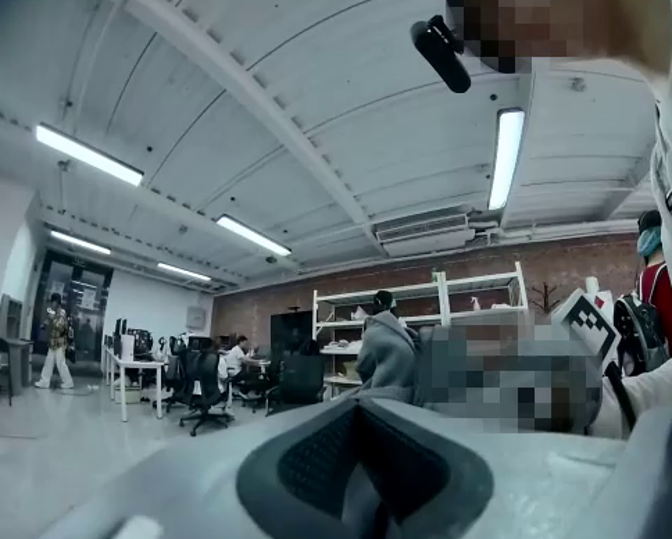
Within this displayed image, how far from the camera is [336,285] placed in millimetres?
4097

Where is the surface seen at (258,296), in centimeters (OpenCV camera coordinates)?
(-194.3, 65.3, 514.0)

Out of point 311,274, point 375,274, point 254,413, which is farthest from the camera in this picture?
point 311,274

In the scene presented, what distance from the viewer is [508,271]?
2610 millimetres

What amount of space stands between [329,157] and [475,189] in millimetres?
1801

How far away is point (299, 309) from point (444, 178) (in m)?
3.29

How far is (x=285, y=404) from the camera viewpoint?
194.6 cm

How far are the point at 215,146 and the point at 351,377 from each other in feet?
10.62

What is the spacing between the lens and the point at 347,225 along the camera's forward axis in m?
3.25

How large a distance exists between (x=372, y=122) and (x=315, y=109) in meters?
0.50

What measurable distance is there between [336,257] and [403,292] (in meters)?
1.81

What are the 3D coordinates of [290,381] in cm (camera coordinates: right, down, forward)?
(-52.4, 123.6, 213.3)

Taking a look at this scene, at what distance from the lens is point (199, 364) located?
6.337 feet

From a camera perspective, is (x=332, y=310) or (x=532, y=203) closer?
(x=532, y=203)

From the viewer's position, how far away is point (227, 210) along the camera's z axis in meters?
2.90

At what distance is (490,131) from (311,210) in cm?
231.5

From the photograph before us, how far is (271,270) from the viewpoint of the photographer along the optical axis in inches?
199.30

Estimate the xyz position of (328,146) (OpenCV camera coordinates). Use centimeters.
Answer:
(-8.8, -121.2, 196.0)

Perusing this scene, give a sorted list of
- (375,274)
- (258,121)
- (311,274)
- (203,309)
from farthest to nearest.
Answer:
1. (203,309)
2. (311,274)
3. (375,274)
4. (258,121)

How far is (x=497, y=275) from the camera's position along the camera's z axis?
7.087ft

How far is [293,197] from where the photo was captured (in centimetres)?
270.0

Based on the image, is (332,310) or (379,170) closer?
(379,170)

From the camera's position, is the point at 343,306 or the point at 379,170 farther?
the point at 343,306
